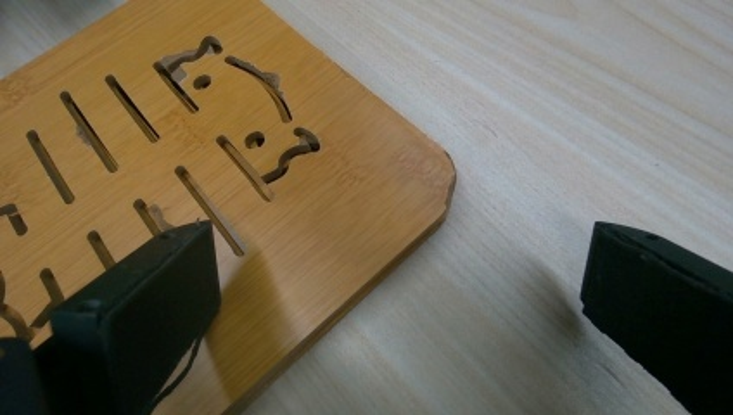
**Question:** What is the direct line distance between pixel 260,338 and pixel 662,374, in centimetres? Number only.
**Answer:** 8.4

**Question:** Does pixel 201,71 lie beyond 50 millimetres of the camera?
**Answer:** Yep.

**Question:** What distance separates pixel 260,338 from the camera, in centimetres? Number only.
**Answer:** 9.3

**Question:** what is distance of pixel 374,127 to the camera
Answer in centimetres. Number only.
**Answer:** 11.2

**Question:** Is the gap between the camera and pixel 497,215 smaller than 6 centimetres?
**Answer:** Nope.

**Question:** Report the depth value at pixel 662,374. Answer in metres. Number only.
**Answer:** 0.066

